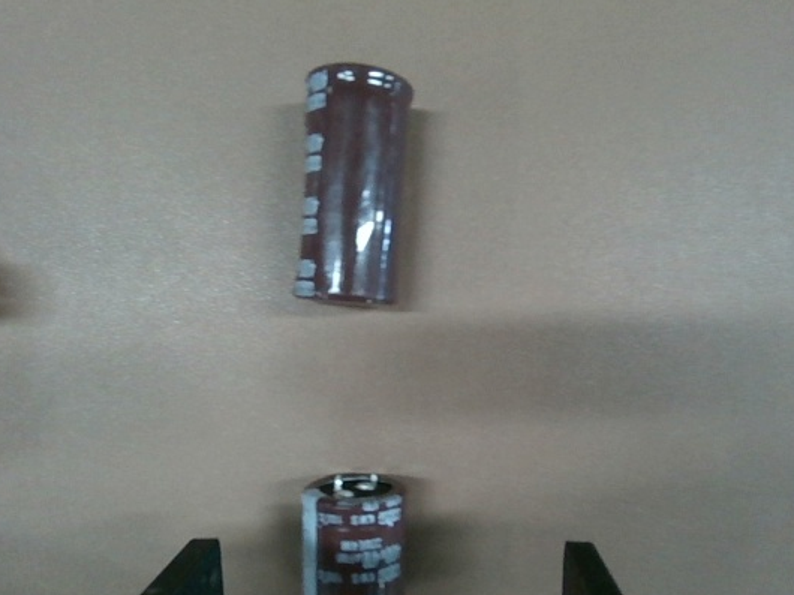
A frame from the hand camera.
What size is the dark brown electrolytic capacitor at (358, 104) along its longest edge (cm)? 6.1
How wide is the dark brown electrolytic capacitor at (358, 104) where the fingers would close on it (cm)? 2.5
